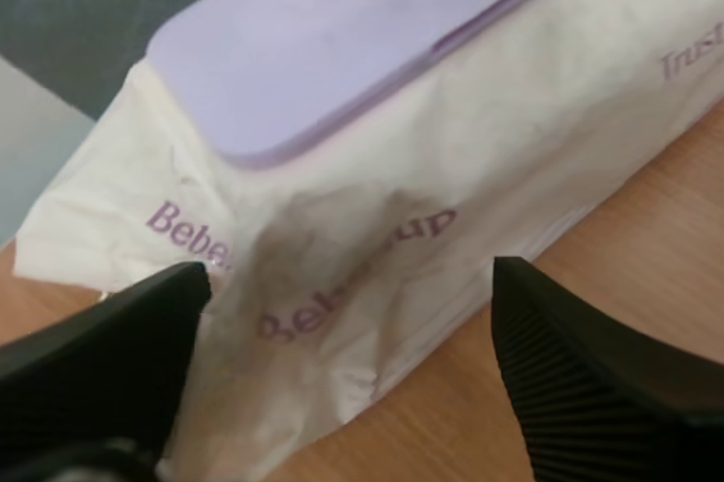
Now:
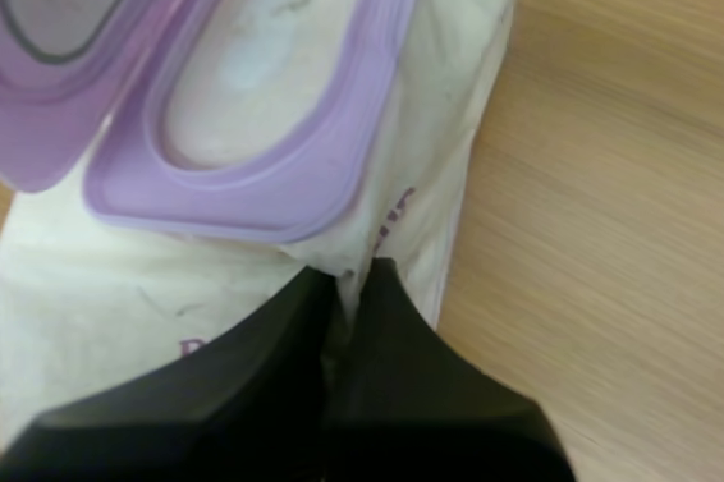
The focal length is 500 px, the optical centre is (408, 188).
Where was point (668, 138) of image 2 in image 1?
out of view
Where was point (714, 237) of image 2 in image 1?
out of view
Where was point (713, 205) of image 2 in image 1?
out of view
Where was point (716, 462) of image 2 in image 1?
out of view
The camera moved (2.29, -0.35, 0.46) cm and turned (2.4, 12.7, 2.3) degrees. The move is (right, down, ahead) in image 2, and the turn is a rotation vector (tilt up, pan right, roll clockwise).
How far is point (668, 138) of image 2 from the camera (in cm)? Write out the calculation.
Same point in image 1: out of view, so can't triangulate
Depth: about 18.2 cm
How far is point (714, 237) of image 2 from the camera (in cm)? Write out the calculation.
Same point in image 1: out of view, so can't triangulate
Depth: about 16.3 cm
